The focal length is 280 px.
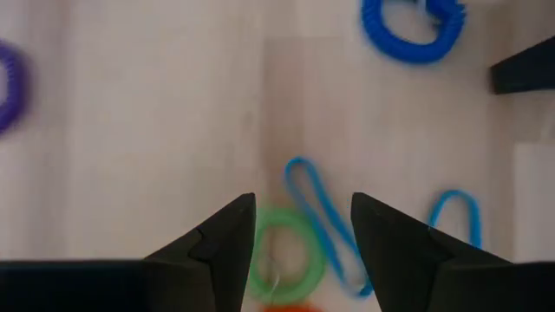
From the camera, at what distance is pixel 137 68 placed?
157 mm

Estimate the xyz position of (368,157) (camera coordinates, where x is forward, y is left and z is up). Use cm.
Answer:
(15.5, -4.9, 0.1)

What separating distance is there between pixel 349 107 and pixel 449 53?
63mm

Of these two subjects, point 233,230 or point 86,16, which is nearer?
point 233,230

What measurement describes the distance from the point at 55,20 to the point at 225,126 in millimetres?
114

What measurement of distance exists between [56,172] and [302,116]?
142 mm

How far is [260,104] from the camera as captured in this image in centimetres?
15.6

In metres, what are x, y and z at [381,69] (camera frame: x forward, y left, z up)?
(0.155, -0.056, 0.049)

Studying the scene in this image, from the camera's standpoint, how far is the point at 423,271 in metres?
0.062

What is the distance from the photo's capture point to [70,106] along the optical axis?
0.157m

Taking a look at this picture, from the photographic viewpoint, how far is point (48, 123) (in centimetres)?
15.7

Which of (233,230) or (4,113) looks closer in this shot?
(233,230)

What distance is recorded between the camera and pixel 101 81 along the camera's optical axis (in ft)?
0.515

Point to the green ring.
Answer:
(282, 255)

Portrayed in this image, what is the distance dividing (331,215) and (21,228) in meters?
0.175

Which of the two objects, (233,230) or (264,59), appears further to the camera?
(264,59)

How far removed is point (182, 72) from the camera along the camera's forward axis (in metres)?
0.156

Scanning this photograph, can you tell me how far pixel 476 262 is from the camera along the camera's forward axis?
0.056m
